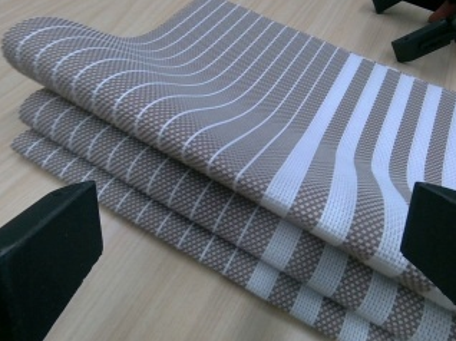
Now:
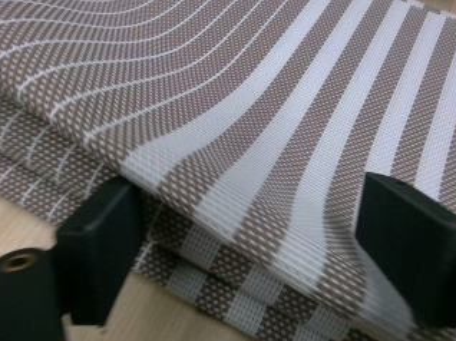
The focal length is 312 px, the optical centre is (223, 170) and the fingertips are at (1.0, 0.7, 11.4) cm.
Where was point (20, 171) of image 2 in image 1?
[136, 196]
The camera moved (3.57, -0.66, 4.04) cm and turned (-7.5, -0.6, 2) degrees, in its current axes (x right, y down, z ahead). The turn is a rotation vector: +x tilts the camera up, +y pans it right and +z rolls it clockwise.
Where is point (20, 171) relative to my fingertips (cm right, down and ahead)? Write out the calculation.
Match in image 1: (136, 196)
Lens distortion: small
Without the rotation = (136, 196) rotated by (7.5, 0.6, -2) degrees = (140, 158)
Disparity in x = 140 - 20 = 120 px
Pixels from centre = 140 - 223 = -83 px
Depth = (focal length * move right - pixels from centre * move ahead) / disparity = (312 * 3.57 - (-83) * 4.04) / 120 = (1113.84 - (-335.32)) / 120 = 1449.16 / 120 = 12.1 cm
Right of the camera = (x - centre x) * depth / focal length = (20 - 223) * 12.1 / 312 = -7.9 cm
Down from the camera = (y - centre y) * depth / focal length = (171 - 170) * 12.1 / 312 = 0.0 cm
From the fingertips = (right, down, depth) - fingertips = (-7.9, 0.0, 12.1) - (1.0, 0.7, 11.4) = (-8.9, -0.7, 0.7) cm
Between the fingers? no
